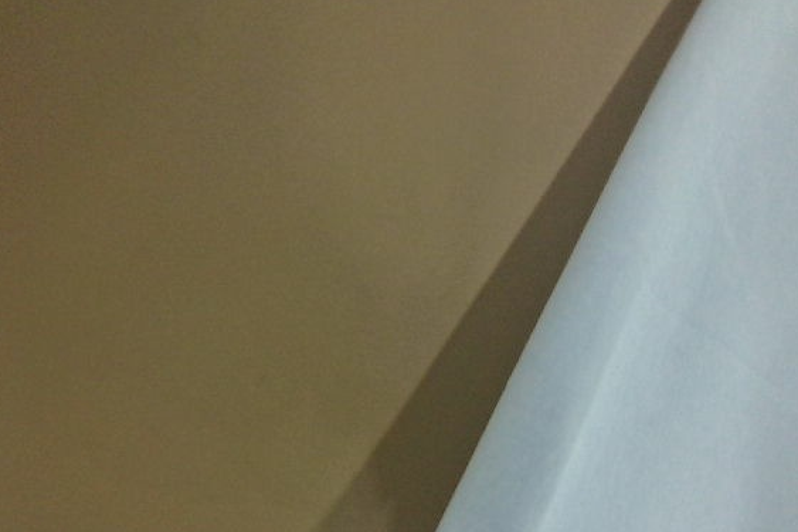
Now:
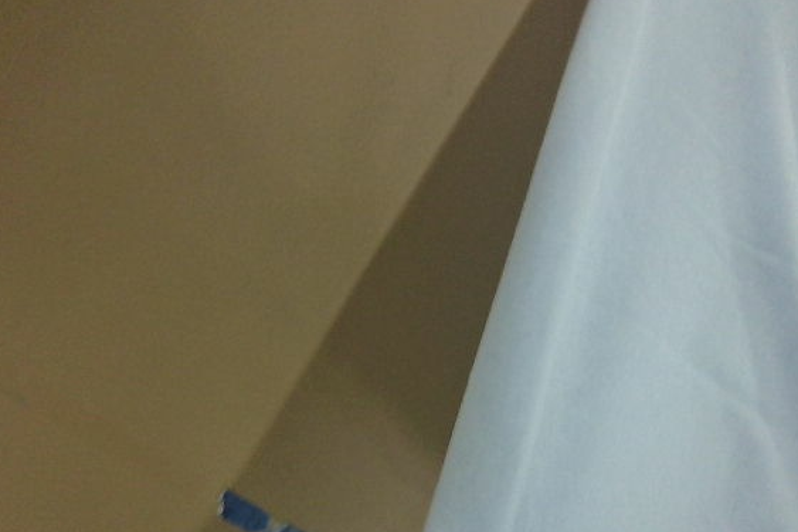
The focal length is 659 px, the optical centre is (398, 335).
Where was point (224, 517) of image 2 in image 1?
out of view
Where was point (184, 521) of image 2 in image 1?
out of view
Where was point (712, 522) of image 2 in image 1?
out of view
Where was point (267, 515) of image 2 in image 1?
out of view
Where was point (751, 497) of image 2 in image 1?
out of view
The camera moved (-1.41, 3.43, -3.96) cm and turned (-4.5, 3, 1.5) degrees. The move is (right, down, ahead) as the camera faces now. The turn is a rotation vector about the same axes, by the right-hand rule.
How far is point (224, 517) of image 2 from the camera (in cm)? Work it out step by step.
In image 1: out of view, so can't triangulate
Estimated depth: about 23.6 cm
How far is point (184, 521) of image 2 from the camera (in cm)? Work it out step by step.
In image 1: out of view, so can't triangulate
Estimated depth: about 23.4 cm
